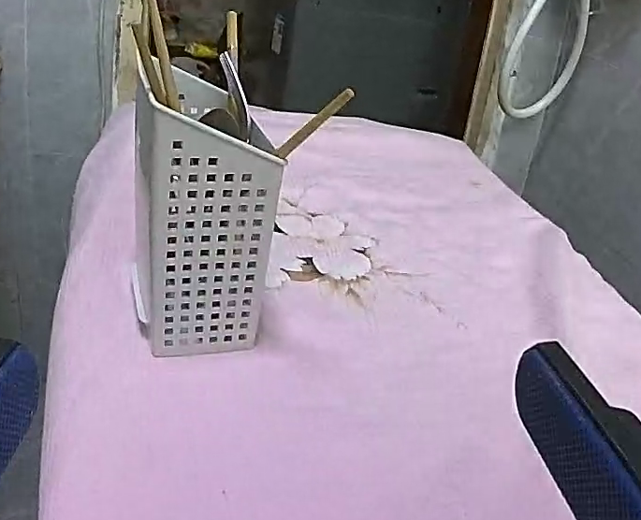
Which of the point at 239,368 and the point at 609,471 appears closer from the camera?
the point at 609,471

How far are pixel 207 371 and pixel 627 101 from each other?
0.88 meters

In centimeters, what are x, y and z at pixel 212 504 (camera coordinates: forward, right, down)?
(27.1, -5.2, 12.5)

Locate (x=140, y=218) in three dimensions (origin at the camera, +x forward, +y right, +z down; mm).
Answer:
(360, -116, -25)

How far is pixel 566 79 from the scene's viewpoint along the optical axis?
986 millimetres

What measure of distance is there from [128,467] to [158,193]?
146 mm

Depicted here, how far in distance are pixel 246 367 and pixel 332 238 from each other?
18.4 centimetres

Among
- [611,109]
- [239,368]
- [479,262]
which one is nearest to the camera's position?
[239,368]

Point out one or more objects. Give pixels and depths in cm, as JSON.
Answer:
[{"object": "pink tablecloth", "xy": [363, 467], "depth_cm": 30.7}, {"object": "white perforated utensil holder", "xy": [206, 252], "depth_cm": 32.3}]

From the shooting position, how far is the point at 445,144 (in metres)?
0.77

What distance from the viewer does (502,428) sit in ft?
1.13

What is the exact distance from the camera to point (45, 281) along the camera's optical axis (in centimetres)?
107.0

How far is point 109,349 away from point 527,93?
100.9 centimetres

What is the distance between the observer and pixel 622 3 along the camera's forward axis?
85.7 centimetres

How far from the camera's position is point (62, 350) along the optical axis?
0.34m

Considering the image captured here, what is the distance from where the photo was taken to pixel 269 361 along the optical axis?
369 mm

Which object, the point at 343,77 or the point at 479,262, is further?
the point at 343,77

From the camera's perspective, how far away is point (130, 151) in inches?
22.13
